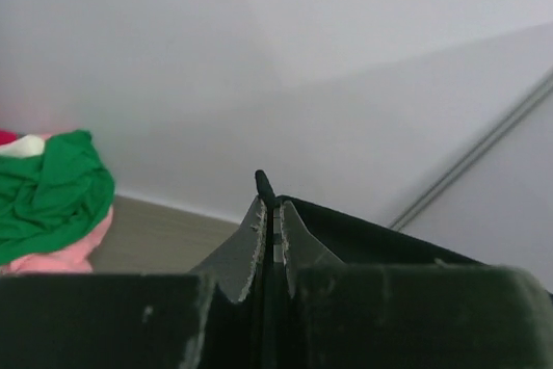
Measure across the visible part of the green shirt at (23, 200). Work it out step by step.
Real span ≈ 16.2 cm
Edge pixels: (12, 155), (37, 251)
Span in the image = √((37 − 12)² + (251 − 155)²) = 99 px
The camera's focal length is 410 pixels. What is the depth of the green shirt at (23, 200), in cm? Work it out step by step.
Distance from the camera = focal length × real span ÷ span in the image = 410 × 16.2 ÷ 99 = 67.1 cm
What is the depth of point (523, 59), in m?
0.882
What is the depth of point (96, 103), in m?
0.766
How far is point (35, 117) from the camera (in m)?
0.762
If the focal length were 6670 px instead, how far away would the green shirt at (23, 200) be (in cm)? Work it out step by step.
Distance from the camera = focal length × real span ÷ span in the image = 6670 × 16.2 ÷ 99 = 1091.5 cm
